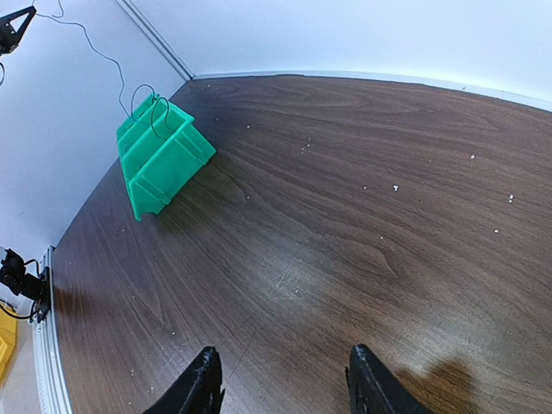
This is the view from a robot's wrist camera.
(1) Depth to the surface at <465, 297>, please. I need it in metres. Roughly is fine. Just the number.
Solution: 0.18
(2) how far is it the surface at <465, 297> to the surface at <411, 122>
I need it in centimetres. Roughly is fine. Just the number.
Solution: 20
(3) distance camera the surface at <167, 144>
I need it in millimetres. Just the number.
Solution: 407
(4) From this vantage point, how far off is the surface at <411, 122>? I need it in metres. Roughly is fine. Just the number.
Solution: 0.30
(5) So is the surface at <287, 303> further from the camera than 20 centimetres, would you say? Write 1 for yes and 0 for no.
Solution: 1
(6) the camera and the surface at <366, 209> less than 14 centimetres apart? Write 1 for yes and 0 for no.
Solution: 0
